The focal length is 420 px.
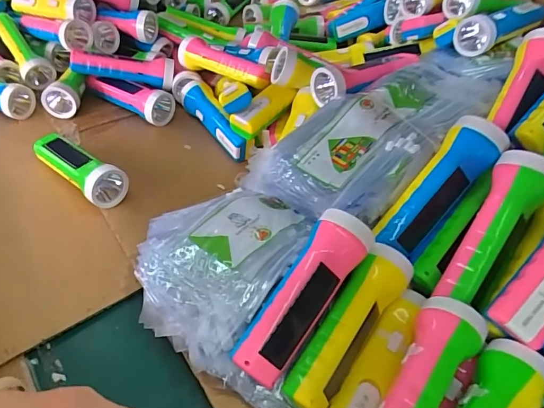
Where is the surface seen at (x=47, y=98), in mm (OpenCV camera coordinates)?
(-350, -165, 635)

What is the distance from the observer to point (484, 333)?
36.5 cm

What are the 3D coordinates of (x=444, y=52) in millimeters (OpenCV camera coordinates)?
(246, -218, 633)

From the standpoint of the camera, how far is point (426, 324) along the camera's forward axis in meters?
0.369

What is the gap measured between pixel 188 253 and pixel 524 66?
1.335ft

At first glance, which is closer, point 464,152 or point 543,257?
point 543,257

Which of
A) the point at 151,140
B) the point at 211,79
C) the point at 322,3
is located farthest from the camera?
the point at 322,3

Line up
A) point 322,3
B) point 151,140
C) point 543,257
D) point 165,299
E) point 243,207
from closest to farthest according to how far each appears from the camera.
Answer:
point 543,257 < point 165,299 < point 243,207 < point 151,140 < point 322,3

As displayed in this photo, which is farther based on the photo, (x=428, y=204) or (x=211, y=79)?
(x=211, y=79)

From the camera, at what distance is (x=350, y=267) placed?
388 millimetres

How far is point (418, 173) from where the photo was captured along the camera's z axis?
1.436 feet

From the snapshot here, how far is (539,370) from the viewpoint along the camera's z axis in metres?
0.338

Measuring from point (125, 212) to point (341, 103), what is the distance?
315 mm

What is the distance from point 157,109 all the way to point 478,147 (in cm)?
45.9

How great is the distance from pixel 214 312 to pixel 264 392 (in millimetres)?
82

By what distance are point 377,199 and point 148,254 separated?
243 mm

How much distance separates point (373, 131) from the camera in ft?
1.622

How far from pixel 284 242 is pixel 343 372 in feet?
0.414

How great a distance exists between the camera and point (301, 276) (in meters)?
0.376

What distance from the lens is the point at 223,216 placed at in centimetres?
45.7

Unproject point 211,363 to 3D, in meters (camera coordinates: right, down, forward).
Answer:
(-0.054, 0.141, 0.372)

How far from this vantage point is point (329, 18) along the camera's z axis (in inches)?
31.98

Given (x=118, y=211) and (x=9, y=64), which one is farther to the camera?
(x=9, y=64)
